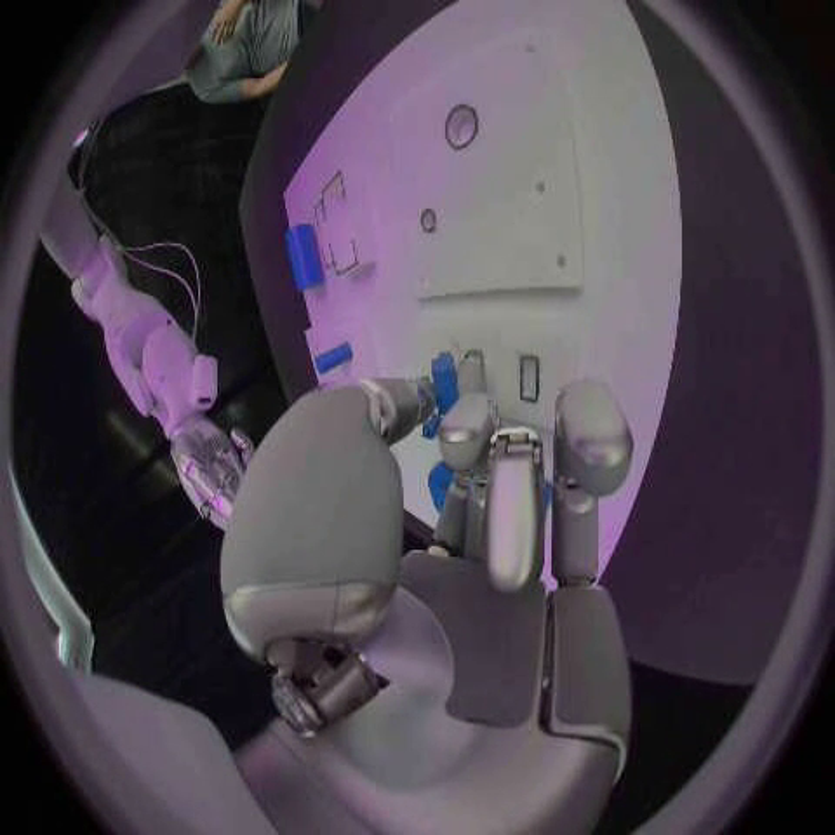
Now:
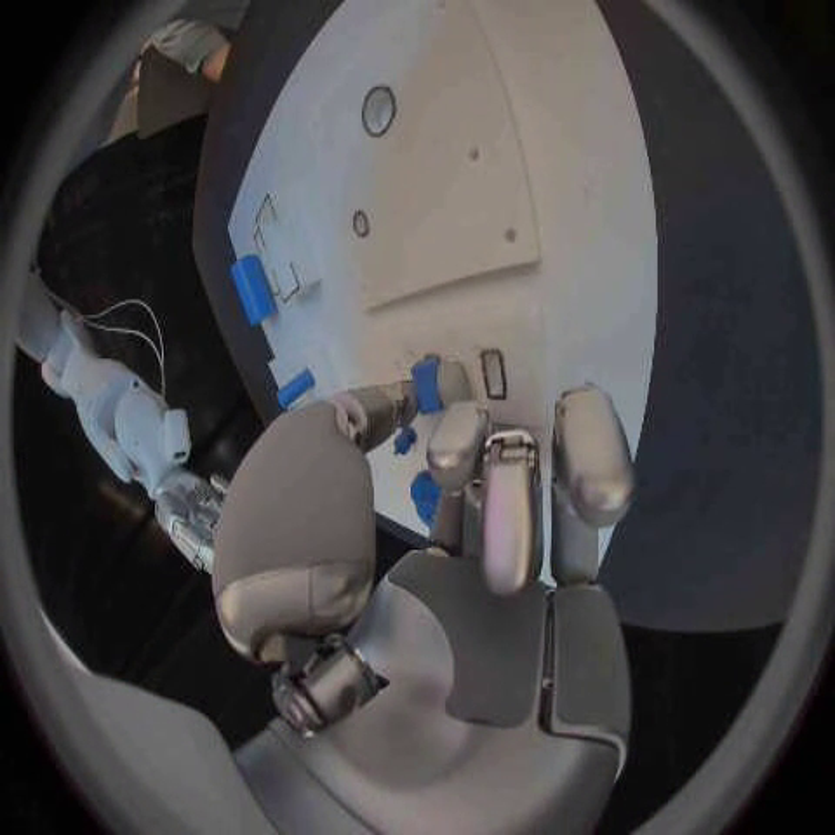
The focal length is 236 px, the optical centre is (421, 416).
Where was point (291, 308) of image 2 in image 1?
[341, 282]
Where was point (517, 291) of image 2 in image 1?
[559, 310]
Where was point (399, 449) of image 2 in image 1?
[428, 434]
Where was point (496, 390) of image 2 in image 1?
[529, 392]
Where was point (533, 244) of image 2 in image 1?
[579, 272]
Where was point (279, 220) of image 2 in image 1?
[346, 197]
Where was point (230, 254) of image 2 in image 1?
[282, 219]
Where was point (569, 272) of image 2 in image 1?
[605, 303]
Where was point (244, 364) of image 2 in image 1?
[276, 329]
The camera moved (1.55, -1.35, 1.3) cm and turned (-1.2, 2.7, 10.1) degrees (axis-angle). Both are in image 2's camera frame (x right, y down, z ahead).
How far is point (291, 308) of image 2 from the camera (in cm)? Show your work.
In image 1: (341, 282)
Lens distortion: too large to triangulate
Estimated depth ~ 20.5 cm
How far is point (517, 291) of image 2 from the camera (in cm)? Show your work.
In image 1: (559, 310)
Lens distortion: too large to triangulate
Estimated depth ~ 9.9 cm
